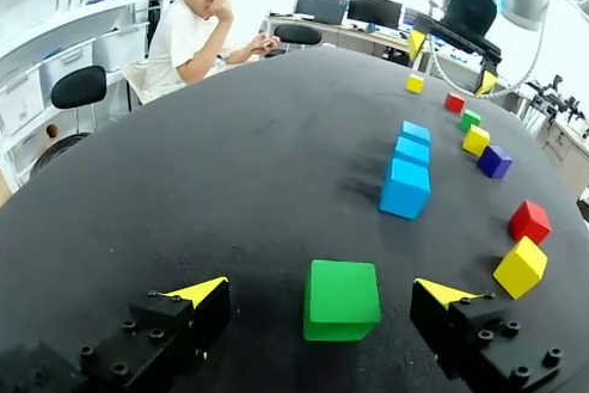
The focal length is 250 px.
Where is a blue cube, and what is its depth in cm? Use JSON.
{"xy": [405, 196], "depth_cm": 17.4}
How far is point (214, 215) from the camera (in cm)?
15.9
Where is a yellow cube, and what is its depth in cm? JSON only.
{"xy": [519, 271], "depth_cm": 13.1}
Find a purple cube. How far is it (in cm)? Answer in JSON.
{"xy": [495, 161], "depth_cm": 25.1}
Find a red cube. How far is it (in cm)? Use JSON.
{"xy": [529, 221], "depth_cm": 16.7}
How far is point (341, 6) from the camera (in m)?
2.42
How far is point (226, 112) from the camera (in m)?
0.27
